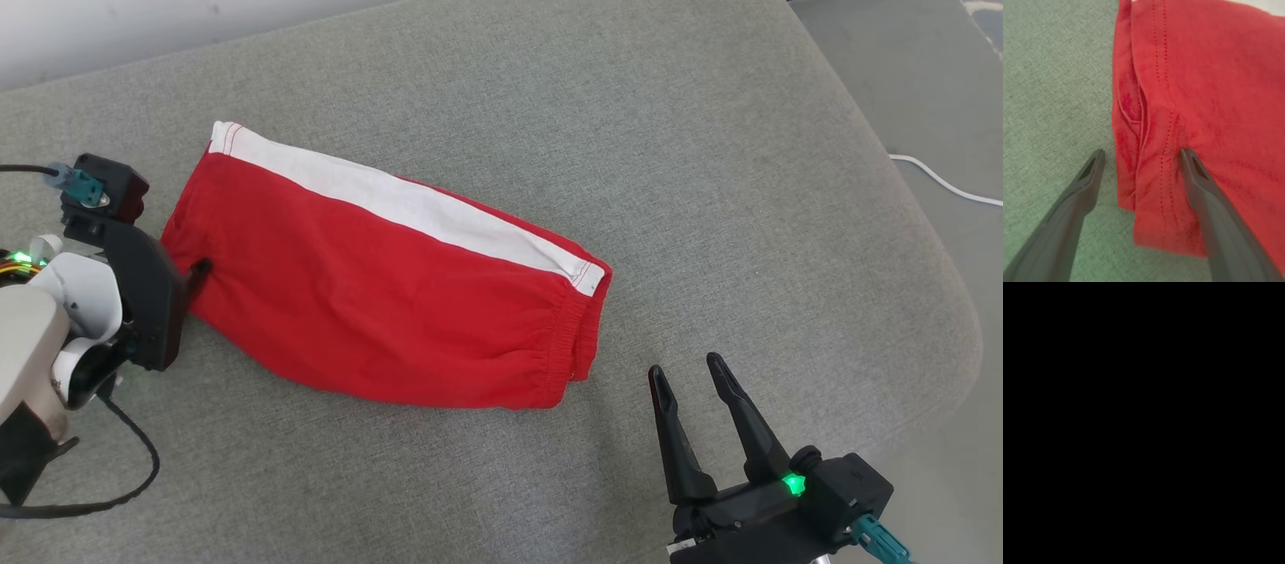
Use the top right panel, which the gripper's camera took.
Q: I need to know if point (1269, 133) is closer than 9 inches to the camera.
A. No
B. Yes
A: B.
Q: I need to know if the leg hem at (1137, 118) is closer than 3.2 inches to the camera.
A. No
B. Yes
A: A.
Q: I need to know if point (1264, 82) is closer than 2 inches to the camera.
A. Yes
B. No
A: B.
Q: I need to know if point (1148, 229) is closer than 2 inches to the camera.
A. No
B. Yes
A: A.
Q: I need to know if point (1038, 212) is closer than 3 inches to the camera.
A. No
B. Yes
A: A.
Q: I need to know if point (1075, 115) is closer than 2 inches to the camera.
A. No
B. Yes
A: A.
